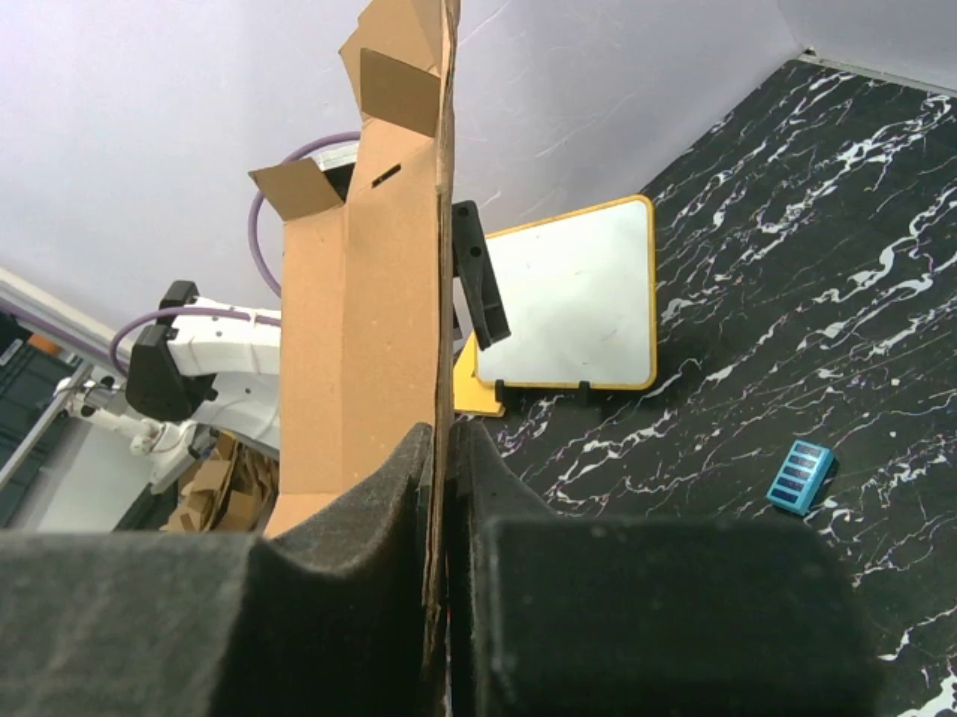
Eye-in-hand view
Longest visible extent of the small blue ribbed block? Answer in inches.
2.3 inches.

